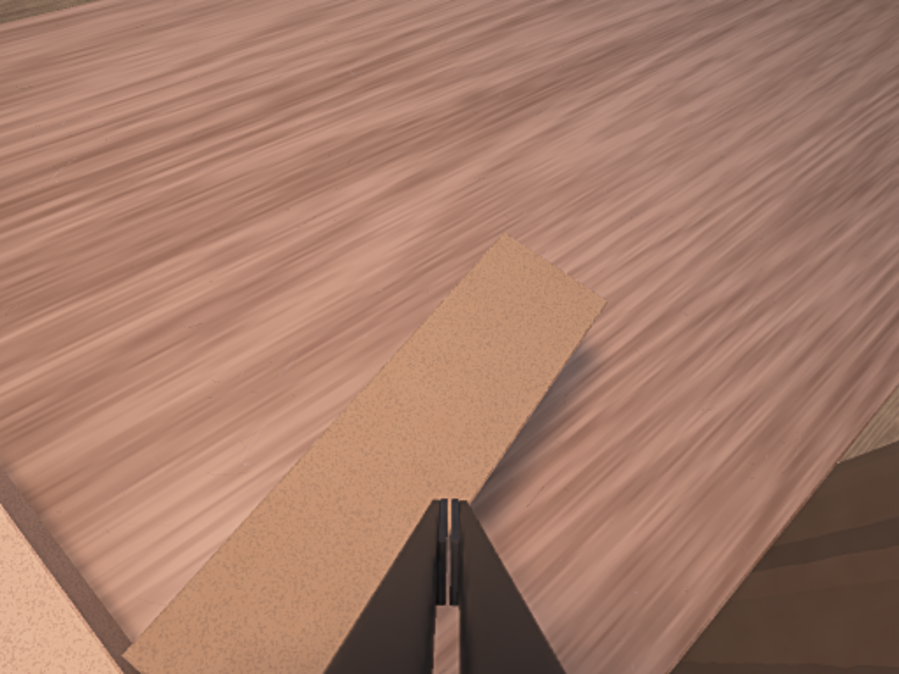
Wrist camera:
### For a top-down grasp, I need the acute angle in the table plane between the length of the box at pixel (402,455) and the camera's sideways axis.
55°

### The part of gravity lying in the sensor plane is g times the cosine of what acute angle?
60°

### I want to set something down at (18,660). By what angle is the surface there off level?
0°

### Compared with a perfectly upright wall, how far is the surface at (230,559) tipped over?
90°

